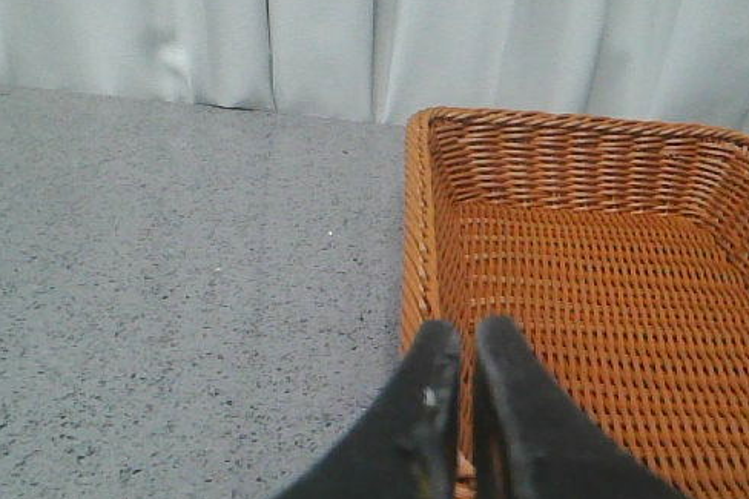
Seen from the wrist camera, the brown basket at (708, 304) is offset from the fingertips by 13.8 centimeters right.
Seen from the camera, the brown basket lies at a depth of 41.9 centimeters.
